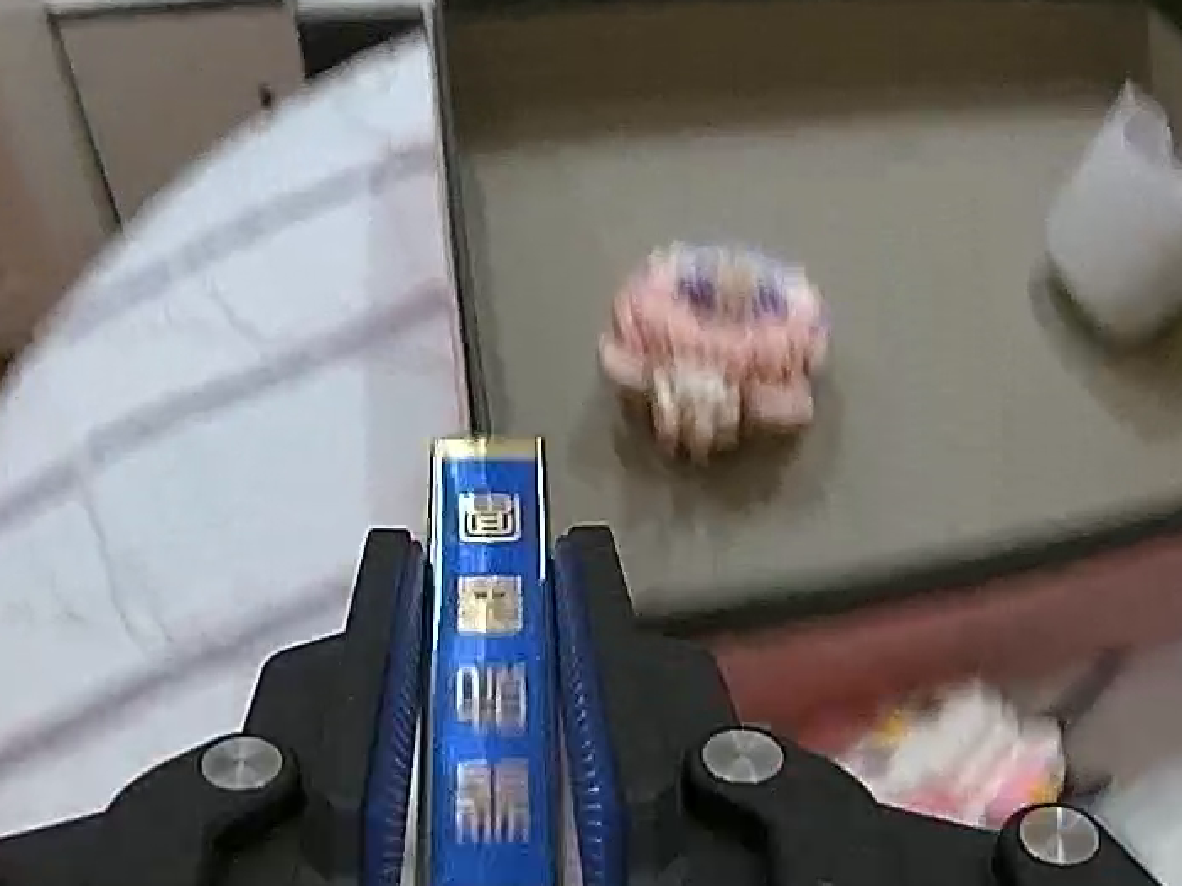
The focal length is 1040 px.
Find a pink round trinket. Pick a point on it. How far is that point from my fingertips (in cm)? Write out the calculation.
Where the fingertips would meet: pixel (475, 563), depth ≈ 13.1 cm
Pink round trinket: pixel (714, 346), depth ≈ 23.3 cm
Forward = object depth - fingertip depth = 23.3 - 13.1 = 10.2 cm
Right of the fingertips ≈ 5.4 cm
Down from the fingertips ≈ -2.2 cm
Total distance = √(forward² + right² + down²) = √(10.2² + 5.4² + (-2.2)²) = 11.7 cm
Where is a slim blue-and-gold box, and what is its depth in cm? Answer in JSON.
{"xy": [489, 701], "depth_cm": 9.8}
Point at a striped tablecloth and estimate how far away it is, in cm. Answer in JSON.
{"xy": [166, 397], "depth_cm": 26.9}
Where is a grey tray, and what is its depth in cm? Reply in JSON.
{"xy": [975, 515], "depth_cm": 22.3}
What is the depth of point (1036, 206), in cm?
30.4
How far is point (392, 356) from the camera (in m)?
0.278
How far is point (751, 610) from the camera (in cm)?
15.8
